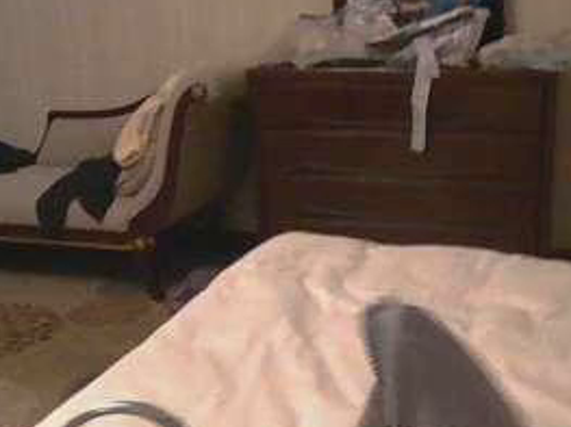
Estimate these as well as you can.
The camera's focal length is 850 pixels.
Q1. How much farther off is the surface at <331, 248> than the surface at <96, 397>?
Options: 1.1 feet | 2.1 feet
A1. 2.1 feet

Q2. So how far away from us is the surface at <331, 72> in this picture?
Options: 17.0 feet | 27.0 feet | 42.9 feet | 10.7 feet
A2. 10.7 feet

Q3. If I'm looking through this camera, how far away is the surface at <472, 206>?
Options: 5.2 feet | 10.5 feet | 21.3 feet
A3. 10.5 feet

Q4. What's farther from the viewpoint: the surface at <22, 120> or the surface at <170, 144>?
Options: the surface at <170, 144> | the surface at <22, 120>
A4. the surface at <22, 120>

Q5. What distance separates the surface at <315, 111> from the camera?
Options: 2.5 feet | 1.2 feet | 10.9 feet | 5.2 feet
A5. 10.9 feet

